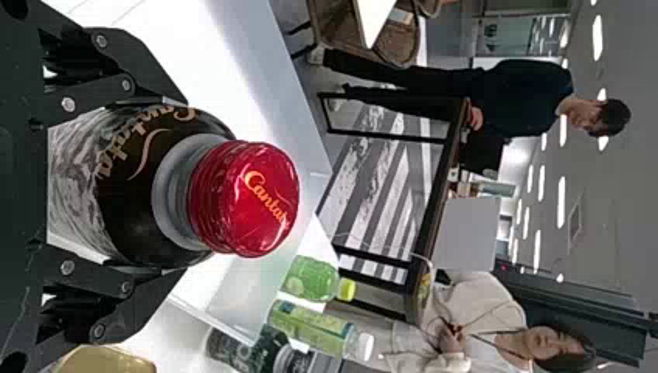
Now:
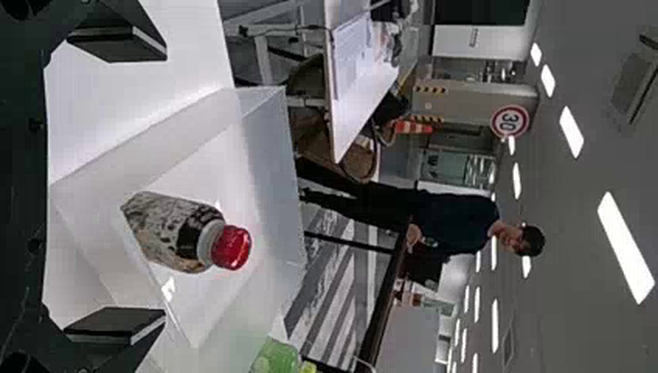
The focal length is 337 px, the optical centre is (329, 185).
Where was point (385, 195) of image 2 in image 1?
[436, 81]
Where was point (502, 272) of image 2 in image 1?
[571, 151]
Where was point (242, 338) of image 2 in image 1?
[268, 262]
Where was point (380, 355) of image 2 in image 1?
[436, 247]
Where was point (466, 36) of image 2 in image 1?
out of view
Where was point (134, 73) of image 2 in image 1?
out of view
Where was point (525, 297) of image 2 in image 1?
[598, 172]
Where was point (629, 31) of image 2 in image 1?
out of view
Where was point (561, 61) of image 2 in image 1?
out of view
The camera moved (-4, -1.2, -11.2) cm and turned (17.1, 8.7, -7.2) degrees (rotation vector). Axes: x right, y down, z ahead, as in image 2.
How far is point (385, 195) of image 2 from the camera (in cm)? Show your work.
In image 1: (436, 81)
Lens distortion: small
With the camera's turn undone = (436, 81) rotated by (-17.1, -8.7, 7.2) degrees = (384, 196)
Parallax in x = 384 − 385 = -1 px, too small to triangulate
Depth ≈ 239.1 cm
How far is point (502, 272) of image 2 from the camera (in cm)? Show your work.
In image 1: (571, 151)
Lens distortion: small
With the camera's turn undone = (571, 151) rotated by (-17.1, -8.7, 7.2) degrees = (502, 277)
Parallax in y = 277 − 272 = 5 px, too small to triangulate
Depth ≈ 745.2 cm
